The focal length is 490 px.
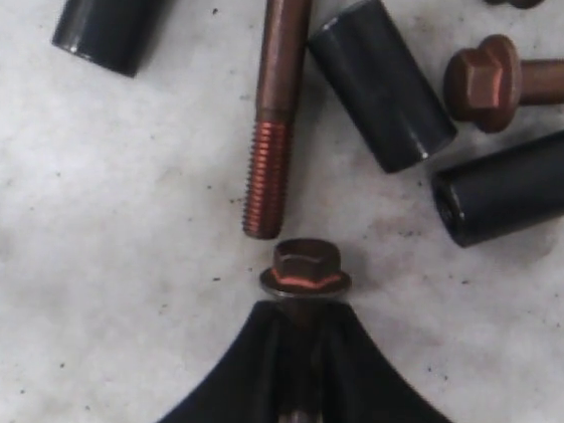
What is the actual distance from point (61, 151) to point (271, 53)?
0.054 m

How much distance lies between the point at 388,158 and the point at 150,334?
7.1cm

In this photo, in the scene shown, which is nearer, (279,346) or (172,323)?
(279,346)

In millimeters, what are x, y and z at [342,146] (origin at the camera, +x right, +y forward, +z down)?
(14, 113, -15)

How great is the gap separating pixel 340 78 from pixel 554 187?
0.048 metres

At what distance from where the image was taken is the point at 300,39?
0.102 metres

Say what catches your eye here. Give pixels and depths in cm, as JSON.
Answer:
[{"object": "white cloth", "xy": [92, 278], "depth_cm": 12.1}, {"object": "long bolt", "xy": [277, 96], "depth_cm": 10.4}]

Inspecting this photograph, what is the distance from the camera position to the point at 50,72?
0.370 ft

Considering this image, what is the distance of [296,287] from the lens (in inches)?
4.19

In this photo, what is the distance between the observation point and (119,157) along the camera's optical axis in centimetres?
11.6

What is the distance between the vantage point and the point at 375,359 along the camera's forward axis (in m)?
0.088

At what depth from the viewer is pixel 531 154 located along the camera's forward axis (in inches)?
3.92

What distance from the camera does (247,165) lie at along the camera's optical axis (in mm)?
115

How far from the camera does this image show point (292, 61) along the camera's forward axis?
102 millimetres

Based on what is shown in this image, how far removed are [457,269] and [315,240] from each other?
0.035 metres

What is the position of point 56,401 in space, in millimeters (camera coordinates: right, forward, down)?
(-55, 126, 47)

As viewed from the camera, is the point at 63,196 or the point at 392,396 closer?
the point at 392,396

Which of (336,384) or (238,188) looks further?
(238,188)
